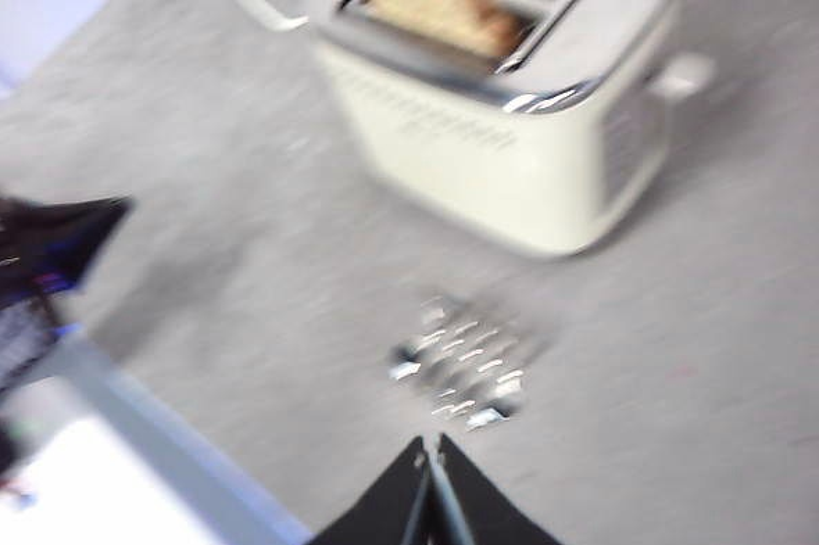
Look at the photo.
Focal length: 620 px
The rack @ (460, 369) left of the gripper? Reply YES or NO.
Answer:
NO.
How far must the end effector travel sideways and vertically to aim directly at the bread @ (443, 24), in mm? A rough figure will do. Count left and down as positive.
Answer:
(-7, -109)
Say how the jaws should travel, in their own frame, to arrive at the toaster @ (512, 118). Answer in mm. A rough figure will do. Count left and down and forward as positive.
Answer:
(-48, -55, 292)
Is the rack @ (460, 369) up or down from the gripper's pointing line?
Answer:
down
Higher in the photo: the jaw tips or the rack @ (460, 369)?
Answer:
The rack @ (460, 369).
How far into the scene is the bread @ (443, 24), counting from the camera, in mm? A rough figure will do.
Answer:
394
